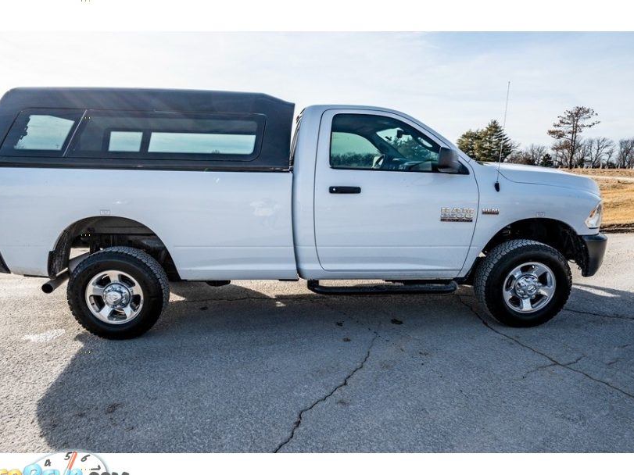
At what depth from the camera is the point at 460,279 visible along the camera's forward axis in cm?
423

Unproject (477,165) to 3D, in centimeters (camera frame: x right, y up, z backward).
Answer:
(153, 69, -401)

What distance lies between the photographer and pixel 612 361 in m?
3.43

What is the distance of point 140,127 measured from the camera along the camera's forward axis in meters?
3.60

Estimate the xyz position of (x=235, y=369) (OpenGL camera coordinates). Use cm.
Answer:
(-63, -103, -315)

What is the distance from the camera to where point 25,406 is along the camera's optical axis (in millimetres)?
2622

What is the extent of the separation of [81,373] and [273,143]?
2.43 meters

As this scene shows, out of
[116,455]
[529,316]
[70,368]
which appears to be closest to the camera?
[116,455]

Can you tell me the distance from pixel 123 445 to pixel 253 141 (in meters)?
2.54

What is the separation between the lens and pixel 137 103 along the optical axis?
11.7 ft

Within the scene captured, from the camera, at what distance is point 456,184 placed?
3887mm

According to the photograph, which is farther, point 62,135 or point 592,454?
point 62,135

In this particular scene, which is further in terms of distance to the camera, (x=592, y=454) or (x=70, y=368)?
(x=70, y=368)

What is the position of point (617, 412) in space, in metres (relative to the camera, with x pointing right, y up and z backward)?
(1.94, -1.14, -2.73)

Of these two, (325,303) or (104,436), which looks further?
(325,303)

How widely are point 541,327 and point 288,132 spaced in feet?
10.1

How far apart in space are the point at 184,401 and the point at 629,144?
230 feet

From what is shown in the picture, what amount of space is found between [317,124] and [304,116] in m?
0.16

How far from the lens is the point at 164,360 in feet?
10.8

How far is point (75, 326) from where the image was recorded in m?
3.90

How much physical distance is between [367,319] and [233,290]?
184cm

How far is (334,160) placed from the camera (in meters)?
3.80

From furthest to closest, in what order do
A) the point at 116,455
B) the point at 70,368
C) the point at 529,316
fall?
the point at 529,316 > the point at 70,368 > the point at 116,455
